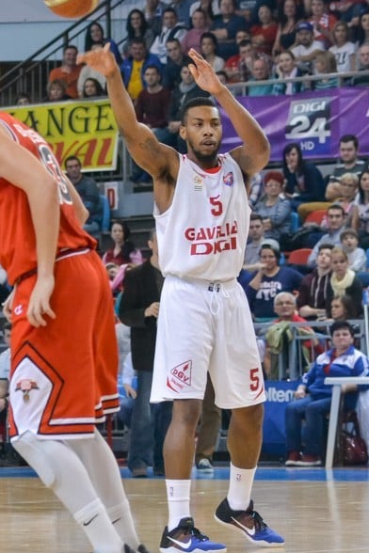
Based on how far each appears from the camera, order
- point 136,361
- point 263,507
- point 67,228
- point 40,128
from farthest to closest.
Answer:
point 40,128 → point 136,361 → point 263,507 → point 67,228

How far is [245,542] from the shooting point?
773 centimetres

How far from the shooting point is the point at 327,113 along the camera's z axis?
19817mm

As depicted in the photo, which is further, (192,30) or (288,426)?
(192,30)

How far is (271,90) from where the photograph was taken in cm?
2101

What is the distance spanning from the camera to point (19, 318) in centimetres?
529

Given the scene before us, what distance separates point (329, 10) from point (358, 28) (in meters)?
1.16

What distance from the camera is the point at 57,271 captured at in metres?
5.27

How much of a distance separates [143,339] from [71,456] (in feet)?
31.3

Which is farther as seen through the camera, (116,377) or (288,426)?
(288,426)

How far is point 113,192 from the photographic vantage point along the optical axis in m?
21.8

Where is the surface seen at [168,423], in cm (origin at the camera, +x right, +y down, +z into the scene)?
(-17, 148, 1481)

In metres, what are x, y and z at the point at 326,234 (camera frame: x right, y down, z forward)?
(1.76, -0.52, 18.33)

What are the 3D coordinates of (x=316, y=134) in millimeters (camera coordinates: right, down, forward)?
(1792, -1919, 19989)

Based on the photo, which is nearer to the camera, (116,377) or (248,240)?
(116,377)

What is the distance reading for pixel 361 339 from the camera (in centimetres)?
1636

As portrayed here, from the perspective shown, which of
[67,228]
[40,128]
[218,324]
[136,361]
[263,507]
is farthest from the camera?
[40,128]

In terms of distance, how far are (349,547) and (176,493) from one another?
88 centimetres

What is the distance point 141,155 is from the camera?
7.43m

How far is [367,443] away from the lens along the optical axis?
15.7 meters

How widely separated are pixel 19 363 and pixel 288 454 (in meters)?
11.3

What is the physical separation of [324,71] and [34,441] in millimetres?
16121

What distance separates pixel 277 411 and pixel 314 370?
0.72 metres
